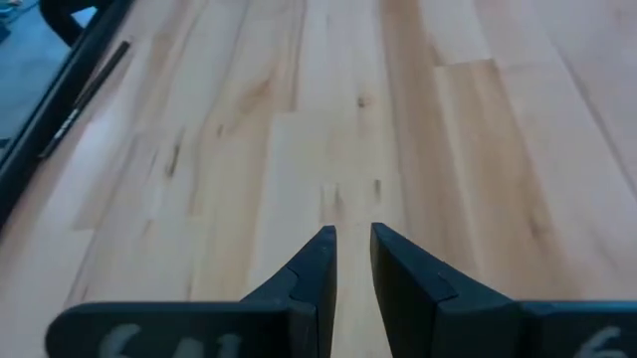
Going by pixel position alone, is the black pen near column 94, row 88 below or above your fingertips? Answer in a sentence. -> In the shot, the black pen near column 94, row 88 is above the fingertips.
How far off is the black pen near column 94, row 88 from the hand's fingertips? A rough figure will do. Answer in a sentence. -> The gap between the jaw tips and the black pen near column 94, row 88 is about 36 cm.
